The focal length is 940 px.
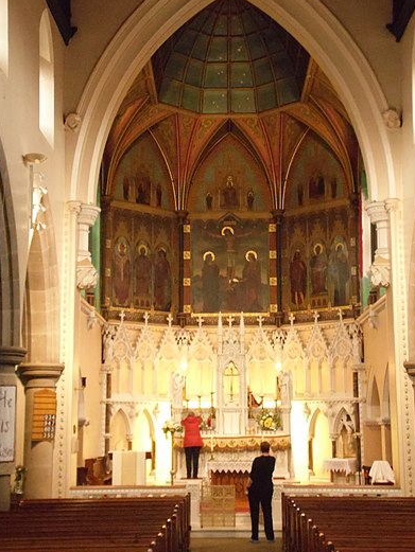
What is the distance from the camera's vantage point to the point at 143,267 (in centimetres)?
2438

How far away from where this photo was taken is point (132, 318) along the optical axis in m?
23.5

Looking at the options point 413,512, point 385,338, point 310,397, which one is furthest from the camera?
point 310,397

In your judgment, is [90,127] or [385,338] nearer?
[90,127]

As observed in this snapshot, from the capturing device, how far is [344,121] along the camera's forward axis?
2296 centimetres

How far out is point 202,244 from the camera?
2533 cm

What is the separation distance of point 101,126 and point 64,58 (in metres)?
1.31

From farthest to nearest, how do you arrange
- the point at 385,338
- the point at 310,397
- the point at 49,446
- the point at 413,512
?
1. the point at 310,397
2. the point at 385,338
3. the point at 49,446
4. the point at 413,512

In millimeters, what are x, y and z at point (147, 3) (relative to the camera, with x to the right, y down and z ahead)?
(-1048, -4727, 16240)

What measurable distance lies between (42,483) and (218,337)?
947cm

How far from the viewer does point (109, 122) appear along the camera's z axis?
1656 cm

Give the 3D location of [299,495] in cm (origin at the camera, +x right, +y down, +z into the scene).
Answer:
(146, 346, 1476)

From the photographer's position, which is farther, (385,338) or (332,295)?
(332,295)

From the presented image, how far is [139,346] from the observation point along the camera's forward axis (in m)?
23.1

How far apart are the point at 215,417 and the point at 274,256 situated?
5219mm

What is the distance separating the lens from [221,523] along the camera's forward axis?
49.4 ft

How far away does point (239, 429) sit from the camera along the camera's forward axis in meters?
21.6

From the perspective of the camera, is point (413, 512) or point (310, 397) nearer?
point (413, 512)

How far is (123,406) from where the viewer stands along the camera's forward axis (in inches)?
882

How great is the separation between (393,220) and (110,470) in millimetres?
9055

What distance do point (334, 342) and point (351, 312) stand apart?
936 mm

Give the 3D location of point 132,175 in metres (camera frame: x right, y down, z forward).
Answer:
(-1.96, -2.62, 24.35)

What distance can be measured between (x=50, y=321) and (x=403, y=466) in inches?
243
